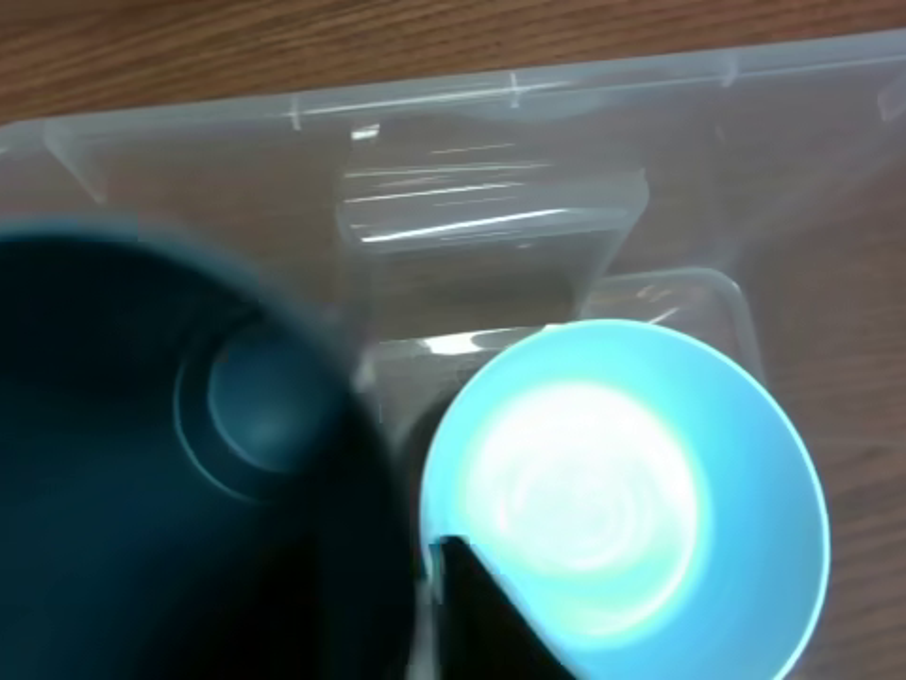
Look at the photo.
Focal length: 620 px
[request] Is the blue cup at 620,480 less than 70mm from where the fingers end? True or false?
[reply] False.
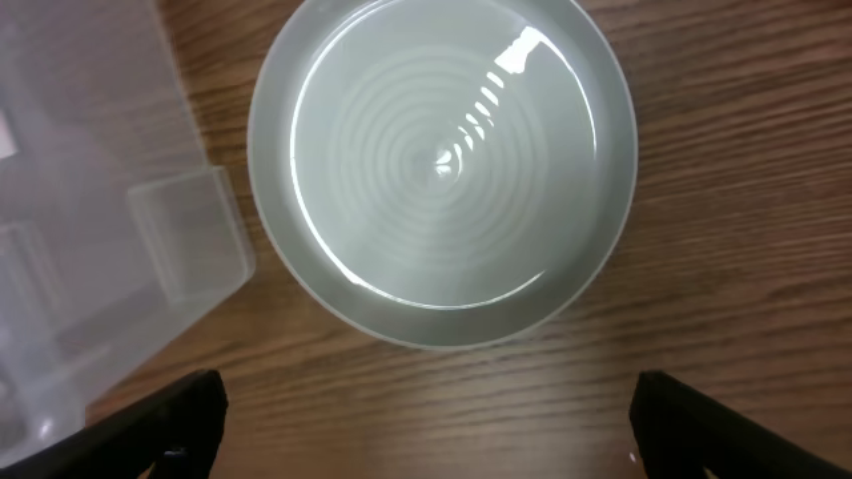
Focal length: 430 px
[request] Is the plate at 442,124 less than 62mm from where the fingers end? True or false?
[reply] False.
